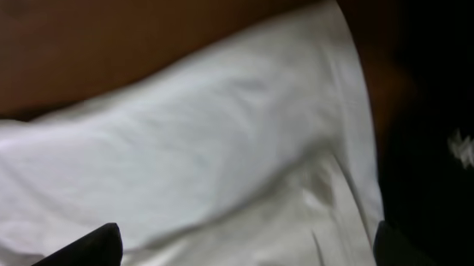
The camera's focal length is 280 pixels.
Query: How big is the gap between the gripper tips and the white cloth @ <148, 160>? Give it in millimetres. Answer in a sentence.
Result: Measured at the fingertips, my distance to the white cloth @ <148, 160> is 189 mm.
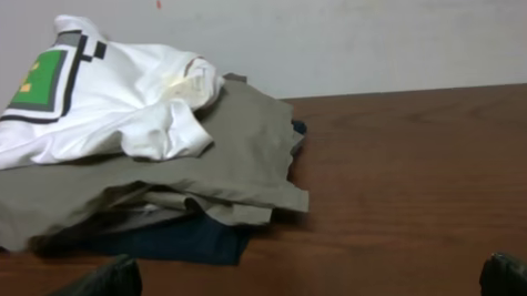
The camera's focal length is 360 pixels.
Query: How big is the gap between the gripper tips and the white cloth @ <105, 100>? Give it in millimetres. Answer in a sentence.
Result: Measured at the fingertips, my distance to the white cloth is 330 mm.
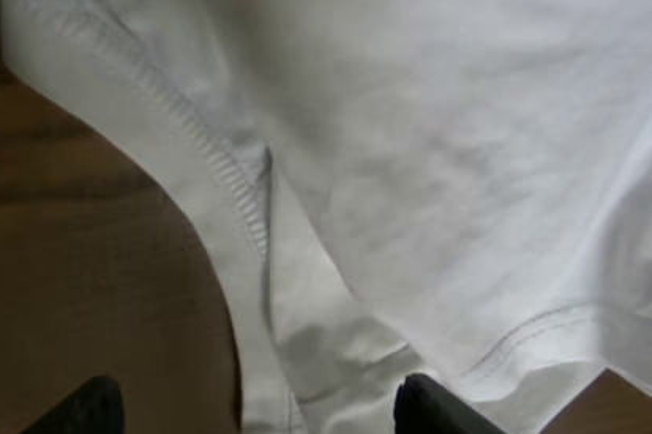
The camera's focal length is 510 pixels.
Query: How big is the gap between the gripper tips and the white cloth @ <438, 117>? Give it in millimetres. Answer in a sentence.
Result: Measured at the fingertips, my distance to the white cloth @ <438, 117> is 82 mm.
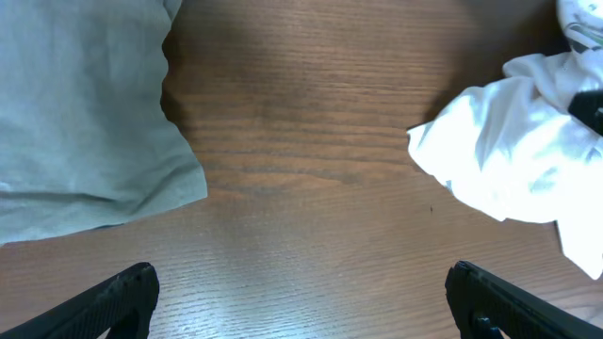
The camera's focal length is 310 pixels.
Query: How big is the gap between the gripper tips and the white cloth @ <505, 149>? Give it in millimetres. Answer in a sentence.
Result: Measured at the fingertips, my distance to the white cloth @ <505, 149> is 249 mm.
